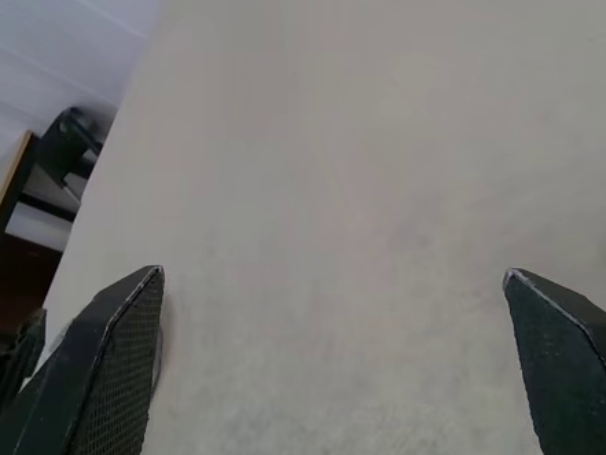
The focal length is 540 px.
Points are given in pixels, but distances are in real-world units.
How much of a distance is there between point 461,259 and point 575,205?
0.145 feet

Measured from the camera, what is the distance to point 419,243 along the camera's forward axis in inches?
8.89

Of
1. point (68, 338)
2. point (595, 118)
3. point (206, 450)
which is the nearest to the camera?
point (68, 338)

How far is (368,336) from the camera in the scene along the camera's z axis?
0.746 feet

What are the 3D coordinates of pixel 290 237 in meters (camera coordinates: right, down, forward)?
(-0.007, 0.005, 0.300)

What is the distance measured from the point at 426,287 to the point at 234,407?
0.124m

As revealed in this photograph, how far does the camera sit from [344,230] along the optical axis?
0.266 metres

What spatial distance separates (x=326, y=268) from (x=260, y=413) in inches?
2.97

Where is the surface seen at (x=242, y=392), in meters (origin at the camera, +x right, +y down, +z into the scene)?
(-0.031, 0.083, 0.277)

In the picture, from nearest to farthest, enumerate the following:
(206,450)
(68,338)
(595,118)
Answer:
1. (68,338)
2. (595,118)
3. (206,450)

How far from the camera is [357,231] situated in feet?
0.844

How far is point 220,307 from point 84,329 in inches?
9.80

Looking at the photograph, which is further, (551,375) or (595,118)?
(595,118)

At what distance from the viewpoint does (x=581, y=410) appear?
0.265 feet

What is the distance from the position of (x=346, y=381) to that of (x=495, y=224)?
0.087 meters

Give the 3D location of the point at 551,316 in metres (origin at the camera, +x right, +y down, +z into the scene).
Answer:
(0.040, 0.014, 0.091)

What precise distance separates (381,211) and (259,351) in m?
0.096

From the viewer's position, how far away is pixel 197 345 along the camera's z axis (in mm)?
328

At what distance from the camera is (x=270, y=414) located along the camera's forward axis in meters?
0.255

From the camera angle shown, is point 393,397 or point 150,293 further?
point 393,397

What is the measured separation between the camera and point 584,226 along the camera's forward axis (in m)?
0.175

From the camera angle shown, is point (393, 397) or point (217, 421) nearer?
point (393, 397)

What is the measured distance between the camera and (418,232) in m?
0.229
